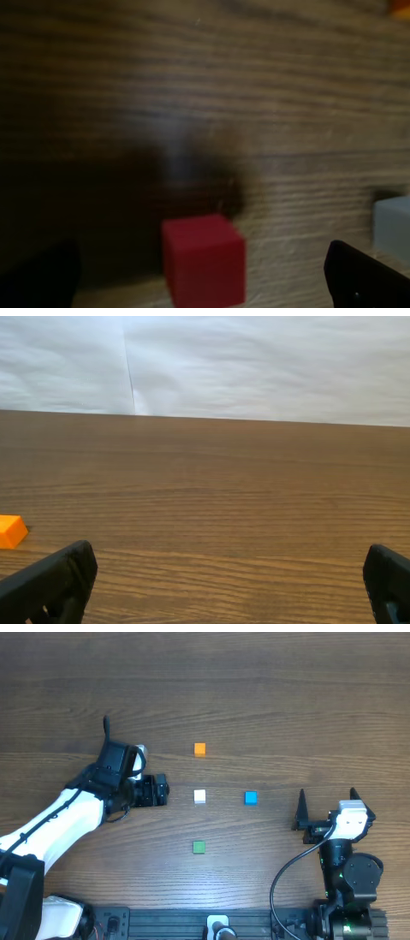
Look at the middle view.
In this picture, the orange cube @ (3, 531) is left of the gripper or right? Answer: left
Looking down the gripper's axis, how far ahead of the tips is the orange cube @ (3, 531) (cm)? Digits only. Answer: 15.5
